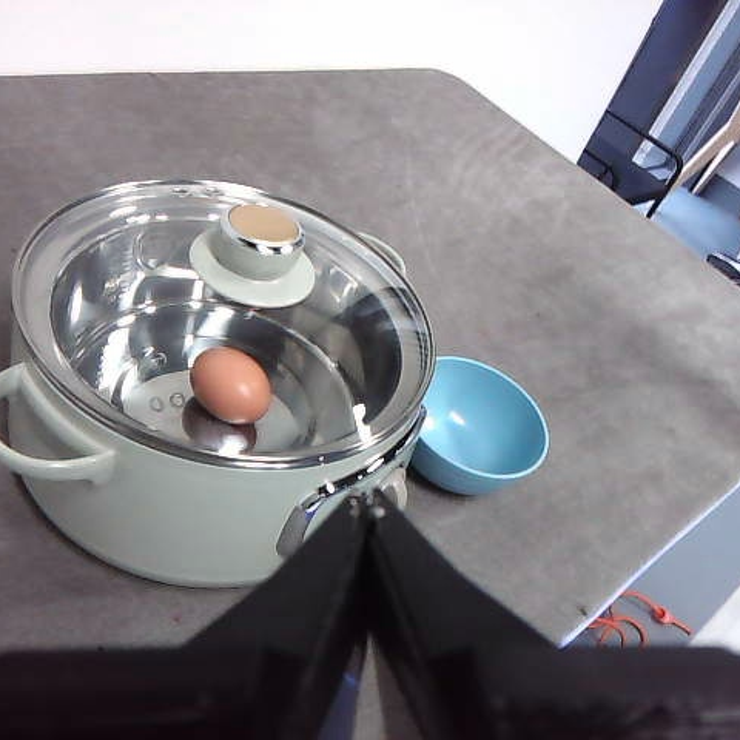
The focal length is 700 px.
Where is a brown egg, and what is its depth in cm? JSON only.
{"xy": [230, 386], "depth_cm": 43.2}
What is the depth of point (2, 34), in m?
0.740
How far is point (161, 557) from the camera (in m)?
0.377
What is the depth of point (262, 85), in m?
0.940
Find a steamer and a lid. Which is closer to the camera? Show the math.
Steamer: at (154, 514), depth ≈ 35.1 cm
Lid: at (370, 332), depth ≈ 47.2 cm
Depths: 35.1 < 47.2
Answer: steamer
